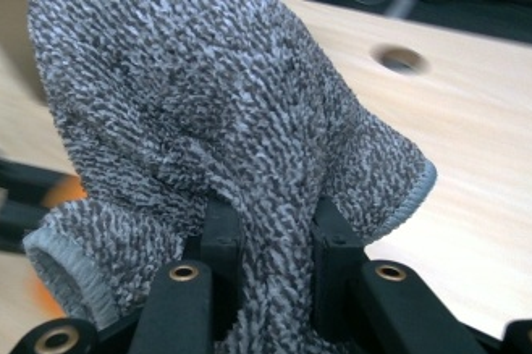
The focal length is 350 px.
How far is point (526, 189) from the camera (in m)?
0.26
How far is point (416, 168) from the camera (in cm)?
12.5
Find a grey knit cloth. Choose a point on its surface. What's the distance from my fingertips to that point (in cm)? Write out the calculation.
Where the fingertips would meet: at (263, 214), depth ≈ 11.2 cm
Grey knit cloth: at (204, 102), depth ≈ 8.6 cm
Forward = object depth - fingertip depth = 8.6 - 11.2 = -2.6 cm
Right of the fingertips ≈ -1.6 cm
Down from the fingertips ≈ -2.9 cm
Straight-line distance = √(forward² + right² + down²) = √((-2.6)² + (-1.6)² + (-2.9)²) = 4.2 cm
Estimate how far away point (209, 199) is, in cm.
9.1
